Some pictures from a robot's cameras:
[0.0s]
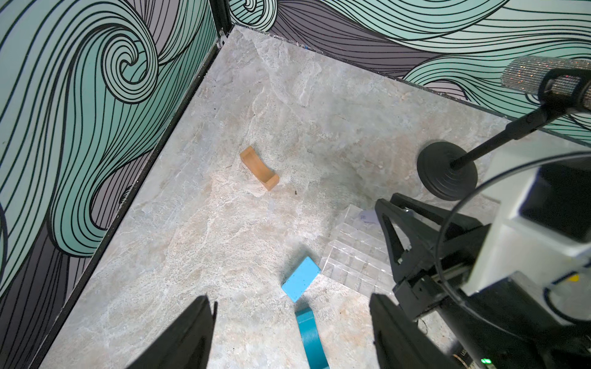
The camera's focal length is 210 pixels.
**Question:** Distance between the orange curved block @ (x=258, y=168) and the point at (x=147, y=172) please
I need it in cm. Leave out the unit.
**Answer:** 21.8

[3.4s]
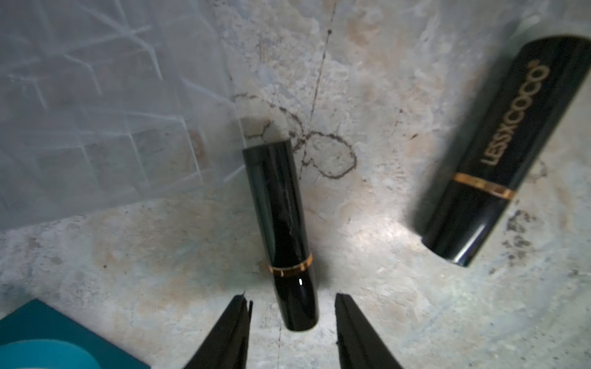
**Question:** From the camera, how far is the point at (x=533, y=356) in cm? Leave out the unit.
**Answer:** 11.5

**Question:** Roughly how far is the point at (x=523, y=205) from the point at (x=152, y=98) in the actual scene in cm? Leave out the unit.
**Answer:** 17.2

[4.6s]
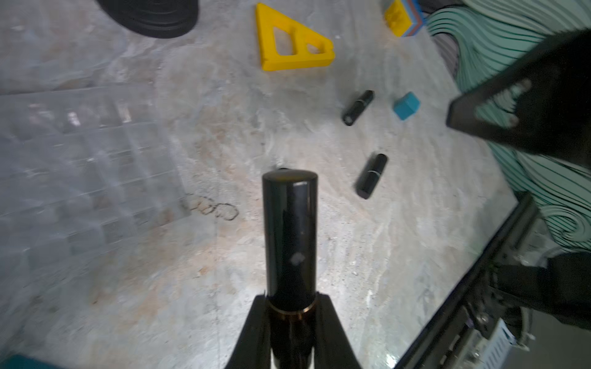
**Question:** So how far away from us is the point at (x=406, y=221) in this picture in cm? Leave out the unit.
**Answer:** 33.9

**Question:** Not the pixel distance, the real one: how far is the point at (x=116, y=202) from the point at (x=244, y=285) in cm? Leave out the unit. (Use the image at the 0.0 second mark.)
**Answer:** 26.3

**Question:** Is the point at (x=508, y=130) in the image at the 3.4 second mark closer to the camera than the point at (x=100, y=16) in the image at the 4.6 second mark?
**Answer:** yes

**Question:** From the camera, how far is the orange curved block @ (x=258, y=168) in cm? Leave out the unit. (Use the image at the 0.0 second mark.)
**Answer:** 36.0

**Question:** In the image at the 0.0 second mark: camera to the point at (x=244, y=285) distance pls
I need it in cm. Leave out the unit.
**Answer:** 31.7

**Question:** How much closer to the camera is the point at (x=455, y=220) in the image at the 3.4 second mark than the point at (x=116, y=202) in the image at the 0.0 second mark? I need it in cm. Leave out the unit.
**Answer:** 27.7

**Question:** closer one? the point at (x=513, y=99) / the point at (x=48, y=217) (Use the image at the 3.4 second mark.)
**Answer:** point at (x=513, y=99)

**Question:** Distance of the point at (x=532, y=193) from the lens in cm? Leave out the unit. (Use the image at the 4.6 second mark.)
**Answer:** 53.5

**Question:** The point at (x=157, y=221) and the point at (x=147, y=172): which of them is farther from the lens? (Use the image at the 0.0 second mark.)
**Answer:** point at (x=147, y=172)

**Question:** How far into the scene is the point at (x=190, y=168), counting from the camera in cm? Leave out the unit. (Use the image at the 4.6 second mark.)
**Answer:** 22.9

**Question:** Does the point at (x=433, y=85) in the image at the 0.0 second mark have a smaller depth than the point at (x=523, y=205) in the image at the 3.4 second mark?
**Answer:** no

